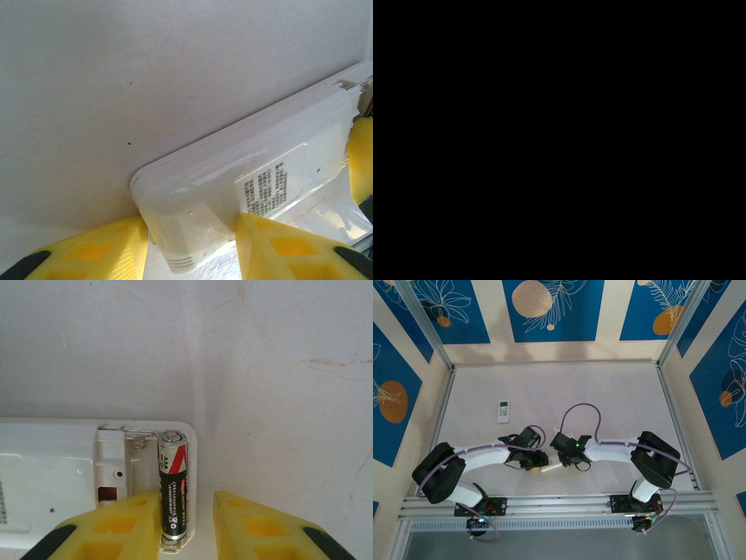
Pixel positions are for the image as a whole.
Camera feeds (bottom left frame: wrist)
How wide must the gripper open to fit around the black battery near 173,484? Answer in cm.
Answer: Around 1.0cm across.
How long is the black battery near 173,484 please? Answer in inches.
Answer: It measures roughly 1.7in.
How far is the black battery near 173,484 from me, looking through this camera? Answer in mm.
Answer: Roughly 84mm from the viewpoint.
